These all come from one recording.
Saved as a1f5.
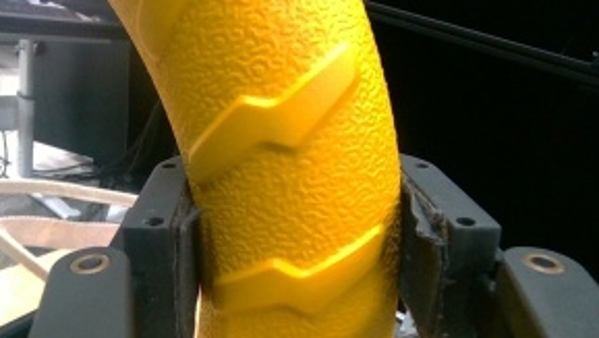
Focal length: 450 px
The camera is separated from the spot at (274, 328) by 85 millimetres.
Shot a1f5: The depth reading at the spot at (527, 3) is 1105 millimetres.
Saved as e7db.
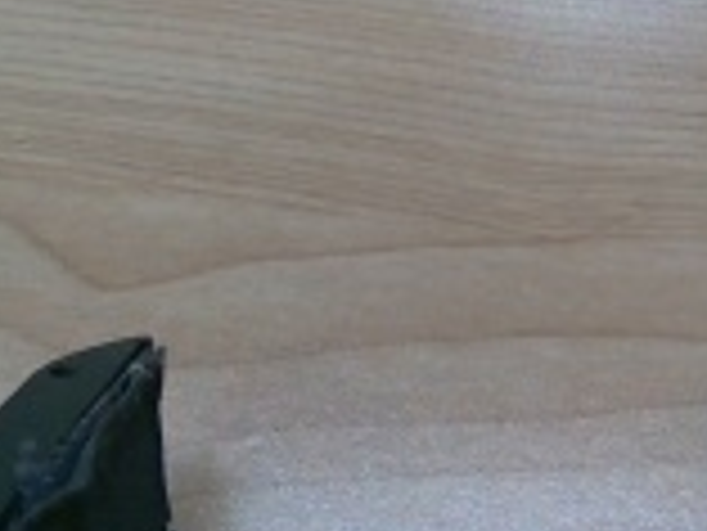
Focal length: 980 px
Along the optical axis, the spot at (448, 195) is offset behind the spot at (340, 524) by 25 millimetres.
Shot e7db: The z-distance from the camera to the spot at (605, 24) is 160 millimetres.
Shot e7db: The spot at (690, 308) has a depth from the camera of 132 millimetres.
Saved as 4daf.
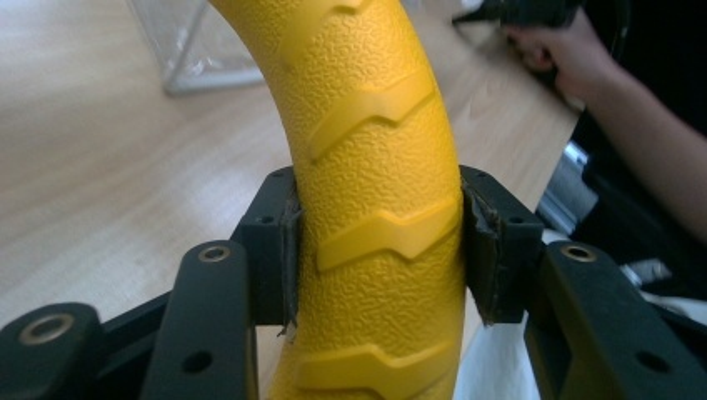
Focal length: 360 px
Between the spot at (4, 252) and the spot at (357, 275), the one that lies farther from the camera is the spot at (4, 252).
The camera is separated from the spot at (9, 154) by 178 millimetres.
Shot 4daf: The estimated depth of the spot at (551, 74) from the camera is 446 millimetres.
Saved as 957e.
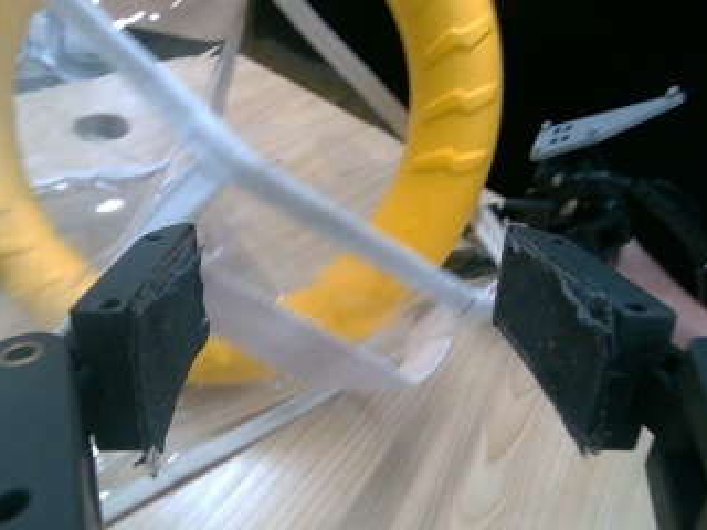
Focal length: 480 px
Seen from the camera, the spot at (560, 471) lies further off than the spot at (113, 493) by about 83 millimetres.
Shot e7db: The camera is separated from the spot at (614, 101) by 152 millimetres.
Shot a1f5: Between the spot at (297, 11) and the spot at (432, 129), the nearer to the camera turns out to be the spot at (297, 11).
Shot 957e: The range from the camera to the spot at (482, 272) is 381 millimetres.
